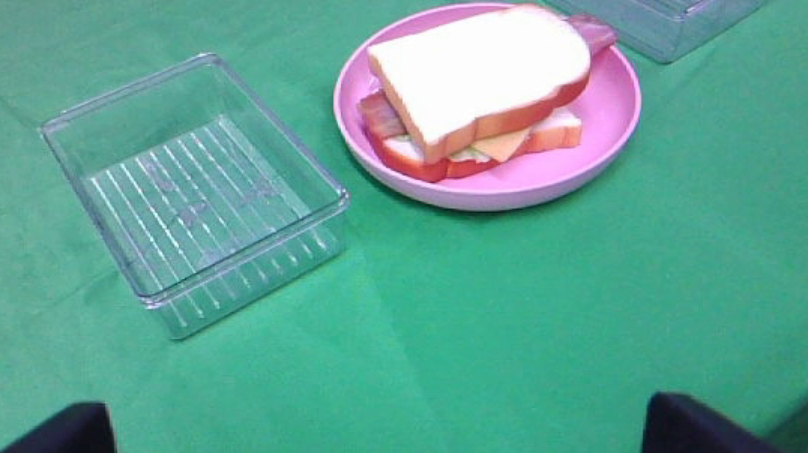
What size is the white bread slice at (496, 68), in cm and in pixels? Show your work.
Actual size ≈ 14.0 cm
Edge pixels: (396, 106), (582, 37)
Size in pixels = √((582 - 396)² + (106 - 37)²) = 198 px
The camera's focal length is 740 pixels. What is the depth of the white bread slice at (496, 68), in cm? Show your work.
Distance from the camera = focal length × actual size / size in pixels = 740 × 14.0 / 198 = 52.3 cm
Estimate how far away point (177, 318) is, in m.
0.42
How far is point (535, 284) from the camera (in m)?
0.45
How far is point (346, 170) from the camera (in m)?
0.52
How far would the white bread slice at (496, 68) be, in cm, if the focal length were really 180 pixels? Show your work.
Distance from the camera = focal length × actual size / size in pixels = 180 × 14.0 / 198 = 12.7 cm
